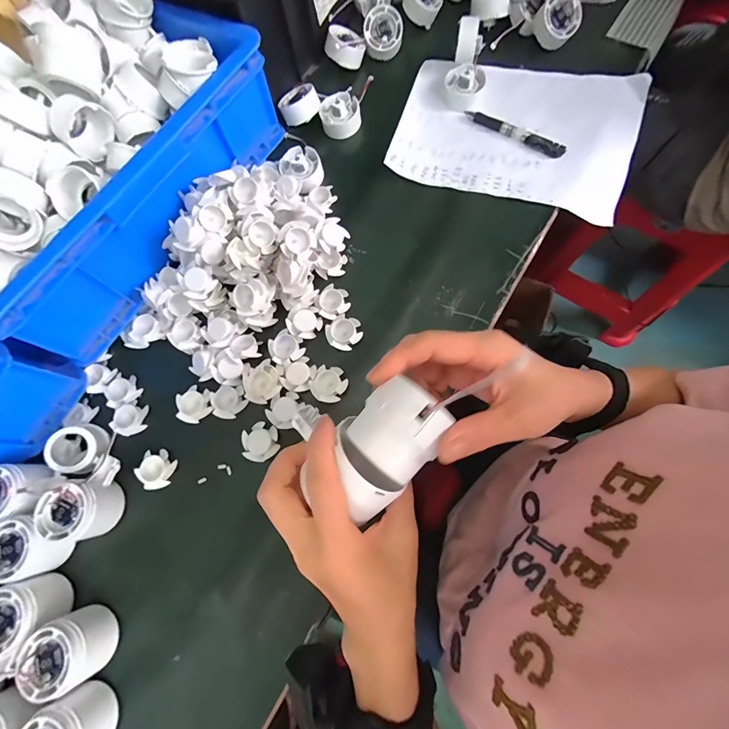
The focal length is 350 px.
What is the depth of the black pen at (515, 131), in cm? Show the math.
Opposite edges: (464, 112), (563, 154)
Physical size across the line of sight ≈ 13.9 cm
Size in the image = √((563 − 464)² + (154 − 112)²) = 108 px
Distance = focal length × physical size / size in the image = 350 × 13.9 / 108 = 45.0 cm
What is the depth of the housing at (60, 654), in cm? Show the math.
Opposite edges: (16, 685), (116, 618)
Physical size across the line of sight ≈ 11.2 cm
Size in the image = √((116 − 16)² + (685 − 618)²) = 120 px
Distance = focal length × physical size / size in the image = 350 × 11.2 / 120 = 32.7 cm
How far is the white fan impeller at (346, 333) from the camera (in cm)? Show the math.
Opposite edges: (325, 333), (363, 333)
Physical size across the line of sight ≈ 4.4 cm
Size in the image = 363 − 325 = 38 px
Distance = focal length × physical size / size in the image = 350 × 4.4 / 38 = 40.5 cm
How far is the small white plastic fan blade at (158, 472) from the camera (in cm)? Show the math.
Opposite edges: (168, 452), (143, 488)
Physical size across the line of sight ≈ 4.8 cm
Size in the image = √((168 − 143)² + (488 − 452)²) = 44 px
Distance = focal length × physical size / size in the image = 350 × 4.8 / 44 = 38.2 cm
